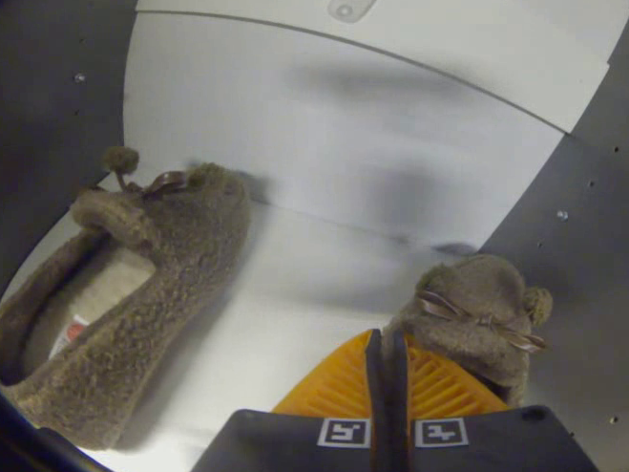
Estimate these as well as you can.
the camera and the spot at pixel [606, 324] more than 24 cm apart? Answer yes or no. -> No.
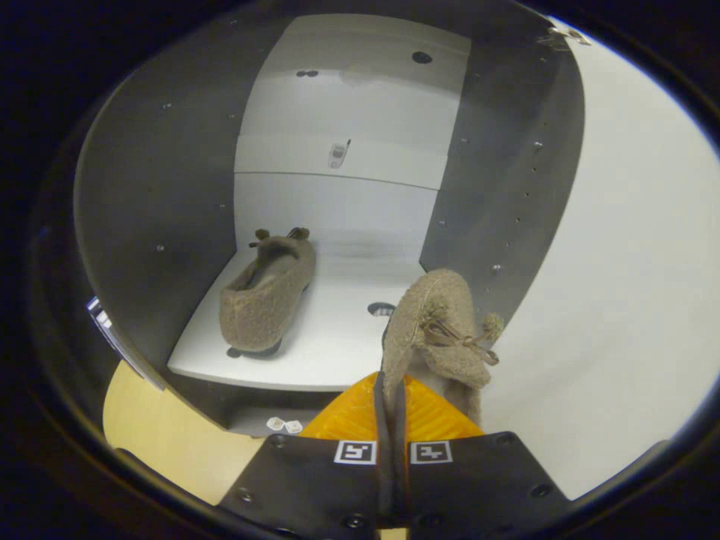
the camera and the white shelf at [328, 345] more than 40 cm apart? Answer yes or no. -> No.
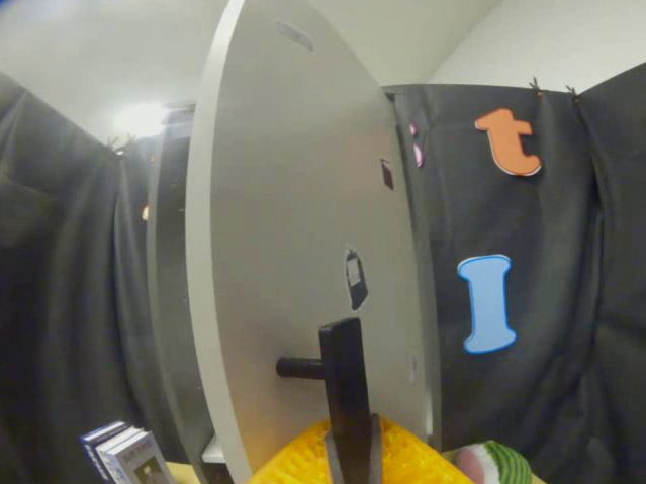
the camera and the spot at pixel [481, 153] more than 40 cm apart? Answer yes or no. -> Yes.
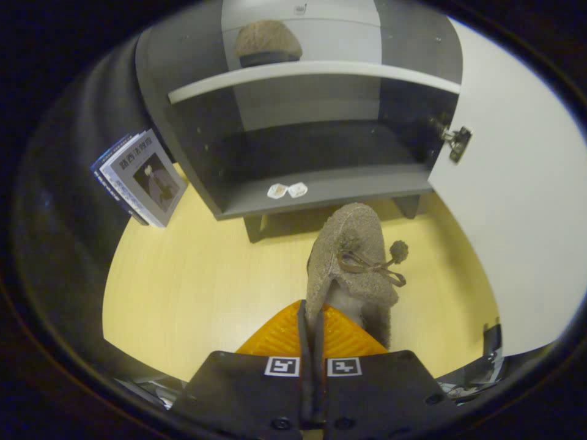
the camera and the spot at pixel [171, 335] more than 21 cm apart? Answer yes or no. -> Yes.
